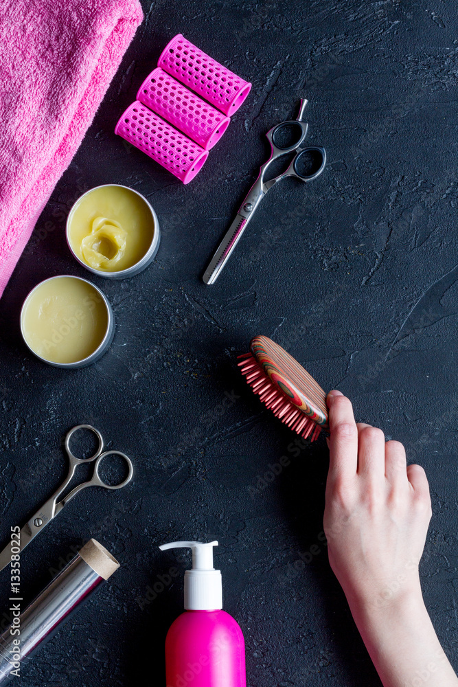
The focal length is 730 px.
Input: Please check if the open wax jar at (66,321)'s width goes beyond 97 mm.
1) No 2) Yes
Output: 1
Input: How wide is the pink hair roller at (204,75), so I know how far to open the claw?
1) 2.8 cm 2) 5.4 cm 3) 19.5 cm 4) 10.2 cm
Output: 1
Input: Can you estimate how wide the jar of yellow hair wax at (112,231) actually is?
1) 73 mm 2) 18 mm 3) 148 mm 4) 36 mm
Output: 1
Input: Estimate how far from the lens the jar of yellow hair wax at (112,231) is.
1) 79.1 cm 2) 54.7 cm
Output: 2
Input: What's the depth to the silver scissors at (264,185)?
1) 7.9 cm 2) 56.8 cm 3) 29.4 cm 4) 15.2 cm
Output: 2
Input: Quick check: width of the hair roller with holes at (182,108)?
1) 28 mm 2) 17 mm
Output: 1
